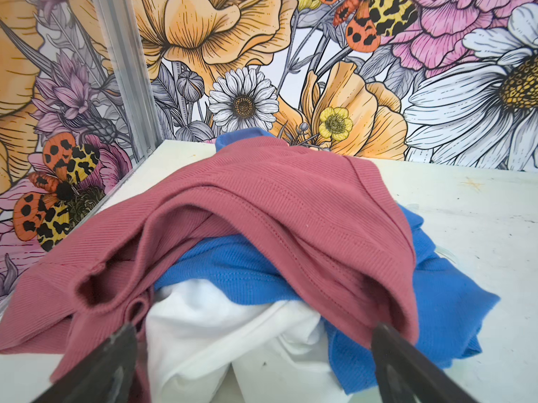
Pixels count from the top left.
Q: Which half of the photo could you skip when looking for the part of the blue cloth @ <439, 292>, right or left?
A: left
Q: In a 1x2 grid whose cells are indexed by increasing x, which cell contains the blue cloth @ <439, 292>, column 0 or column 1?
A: column 1
